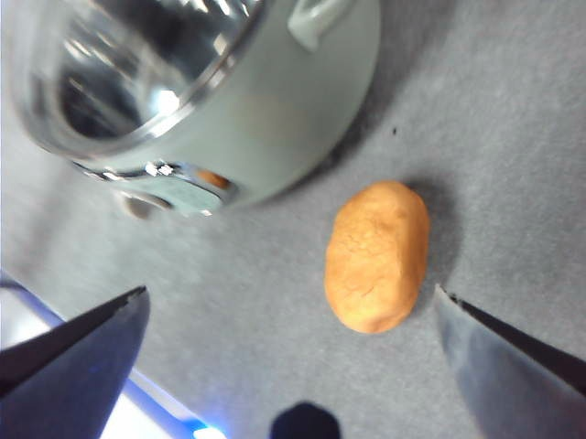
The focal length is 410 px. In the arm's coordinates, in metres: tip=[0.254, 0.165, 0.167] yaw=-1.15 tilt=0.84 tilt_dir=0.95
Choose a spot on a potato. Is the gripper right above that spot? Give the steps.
Potato: at (377, 249)
Where the gripper would land: (417, 329)
Gap right in the picture ≈ -0.007 m
Gap up in the picture ≈ 0.041 m
Picture right, in the arm's axes = (cos(yaw), sin(yaw)) = (cos(-1.15), sin(-1.15)) = (0.408, -0.913)
Picture up, in the arm's axes = (-sin(yaw), cos(yaw)) = (0.913, 0.408)
Move = gap right × picture right + gap up × picture up = -0.007 × (0.408, -0.913) + 0.041 × (0.913, 0.408) = (0.035, 0.023) m
New position = tip + move = (0.254, 0.165) + (0.035, 0.023) = (0.289, 0.188) m
Distance to move = √(0.035² + 0.023²) = 0.042 m
Lined up (within 0.02 m)? 0.042 ≥ 0.02, so no
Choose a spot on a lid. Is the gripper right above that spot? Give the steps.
Lid: at (133, 93)
Where the gripper would land: (417, 329)
Gap right in the picture ≈ -0.214 m
Gap up in the picture ≈ 0.200 m
Picture right, in the arm's axes = (cos(yaw), sin(yaw)) = (cos(-1.15), sin(-1.15)) = (0.408, -0.913)
Picture up, in the arm's axes = (-sin(yaw), cos(yaw)) = (0.913, 0.408)
Move = gap right × picture right + gap up × picture up = -0.214 × (0.408, -0.913) + 0.200 × (0.913, 0.408) = (0.095, 0.277) m
New position = tip + move = (0.254, 0.165) + (0.095, 0.277) = (0.349, 0.442) m
Distance to move = √(0.095² + 0.277²) = 0.293 m
Lined up (within 0.02 m)? 0.293 ≥ 0.02, so no
